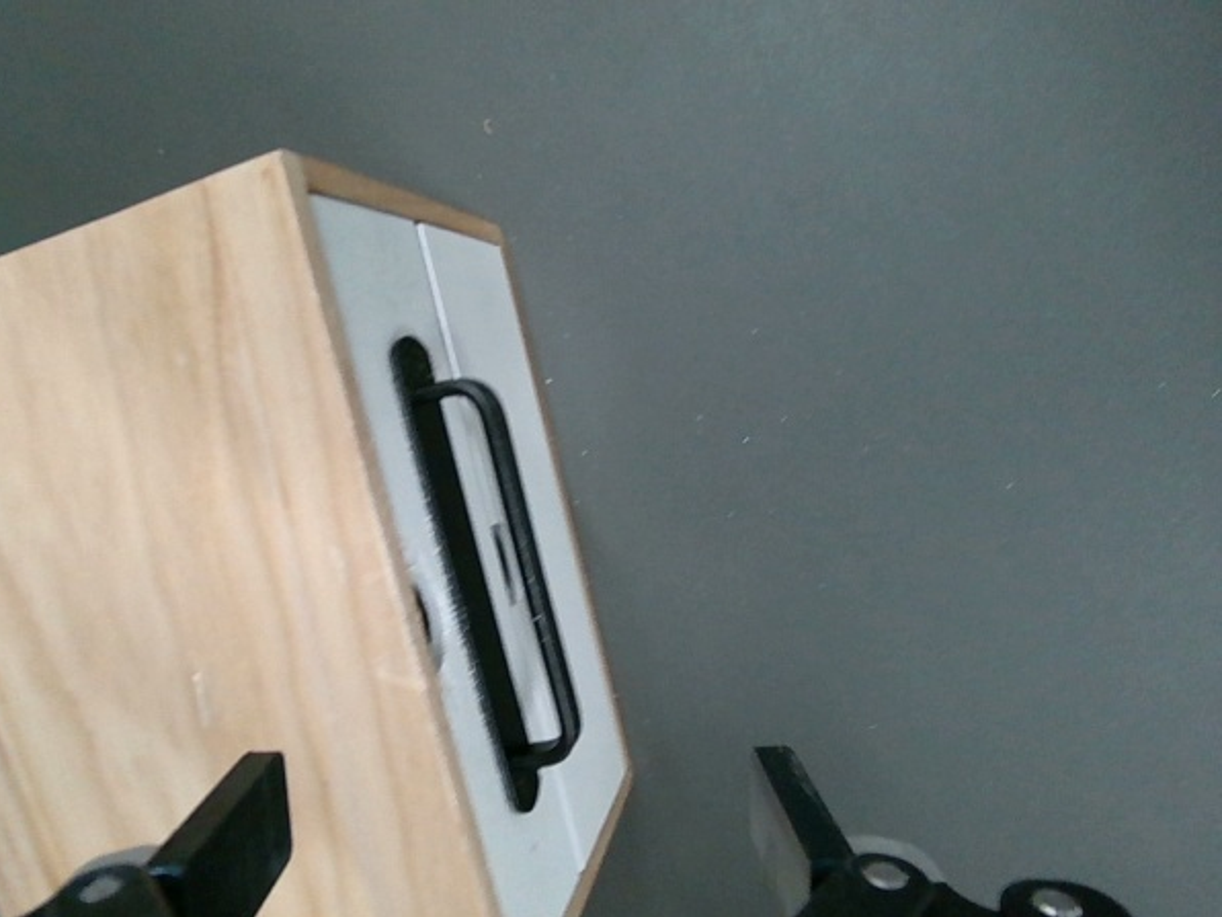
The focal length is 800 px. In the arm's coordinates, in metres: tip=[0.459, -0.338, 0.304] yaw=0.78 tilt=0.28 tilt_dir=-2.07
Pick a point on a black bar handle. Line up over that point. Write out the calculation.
Black bar handle: at (540, 753)
Spot straight below the gripper: (701, 516)
Offset right in the picture ≈ -0.050 m
Offset up in the picture ≈ -0.076 m
Picture right, in the arm's axes = (cos(yaw), sin(yaw)) = (cos(0.78), sin(0.78)) = (0.711, 0.703)
Picture up, in the arm's axes = (-sin(yaw), cos(yaw)) = (-0.703, 0.711)
Move = offset right × picture right + offset up × picture up = -0.050 × (0.711, 0.703) + (-0.076) × (-0.703, 0.711) = (0.018, -0.089) m
New position = tip + move = (0.459, -0.338) + (0.018, -0.089) = (0.477, -0.427) m
Distance to move = √(0.018² + (-0.089)²) = 0.091 m
Lined up before moving (within 0.02 m)? 0.091 ≥ 0.02, so no
